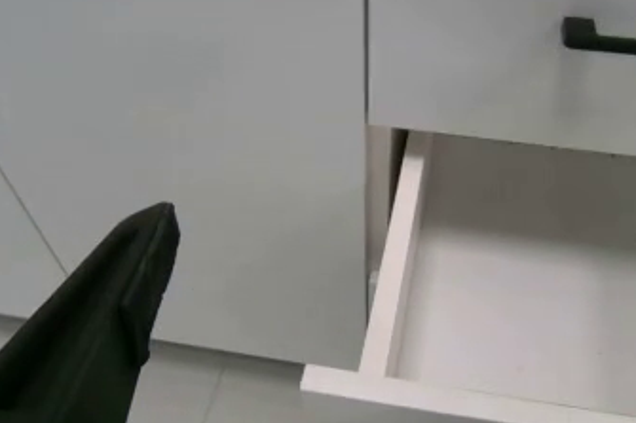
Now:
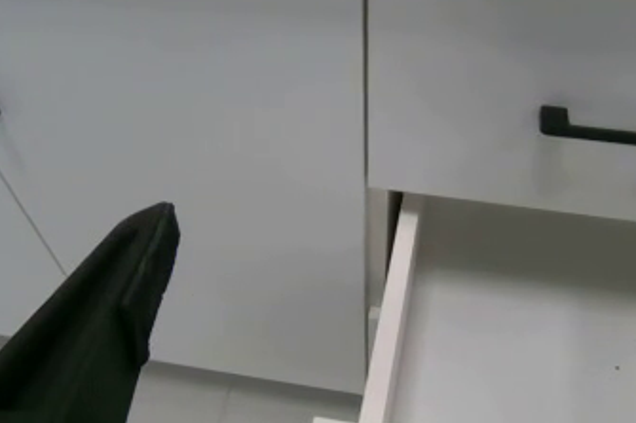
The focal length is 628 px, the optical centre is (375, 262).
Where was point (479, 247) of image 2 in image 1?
[489, 206]
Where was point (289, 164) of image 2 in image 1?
[281, 97]
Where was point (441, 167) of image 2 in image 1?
[450, 97]
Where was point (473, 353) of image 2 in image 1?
[484, 316]
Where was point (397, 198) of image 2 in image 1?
[402, 138]
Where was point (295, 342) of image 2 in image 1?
[290, 312]
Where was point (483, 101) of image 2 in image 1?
[498, 12]
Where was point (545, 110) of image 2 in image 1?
[569, 22]
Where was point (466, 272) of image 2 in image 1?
[475, 231]
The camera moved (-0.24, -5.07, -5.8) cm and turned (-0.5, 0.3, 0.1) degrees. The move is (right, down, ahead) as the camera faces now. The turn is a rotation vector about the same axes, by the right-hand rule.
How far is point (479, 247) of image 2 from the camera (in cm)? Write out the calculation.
In image 1: (489, 206)
Lens distortion: small
Without the rotation = (489, 206) rotated by (0.5, -0.3, -0.1) degrees = (486, 200)
Parallax in y = 200 - 247 = -47 px
Pixels from centre = 200 - 262 = -62 px
Depth = (focal length · move down - pixels from centre · move ahead) / parallax = (628 · (-5.07) - (-62) · (-5.8)) / (-47) = (-3183.96 - 359.6) / (-47) = -3543.56 / (-47) = 75.4 cm
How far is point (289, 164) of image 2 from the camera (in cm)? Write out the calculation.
In image 1: (281, 97)
Lens distortion: small
Without the rotation = (281, 97) rotated by (0.5, -0.3, -0.1) degrees = (277, 91)
Parallax in y = 91 - 164 = -73 px
Pixels from centre = 91 - 262 = -171 px
Depth = (focal length · move down - pixels from centre · move ahead) / parallax = (628 · (-5.07) - (-171) · (-5.8)) / (-73) = (-3183.96 - 991.8) / (-73) = -4175.76 / (-73) = 57.2 cm
